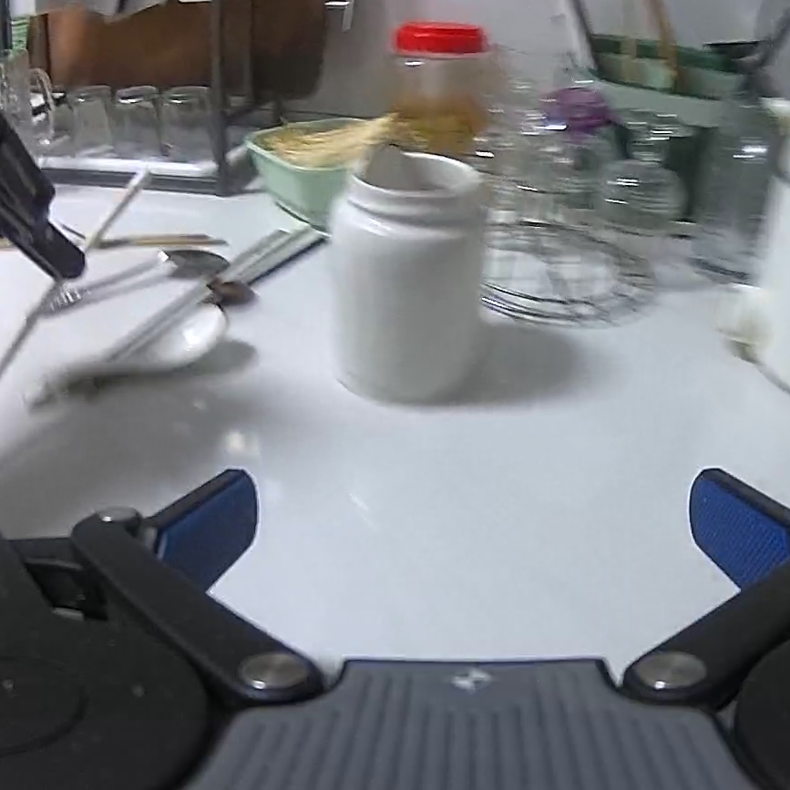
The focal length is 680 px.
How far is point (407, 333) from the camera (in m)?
0.346
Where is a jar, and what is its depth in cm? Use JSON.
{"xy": [441, 60], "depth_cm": 59.6}
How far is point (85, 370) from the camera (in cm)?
34.6
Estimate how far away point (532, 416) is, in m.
0.372
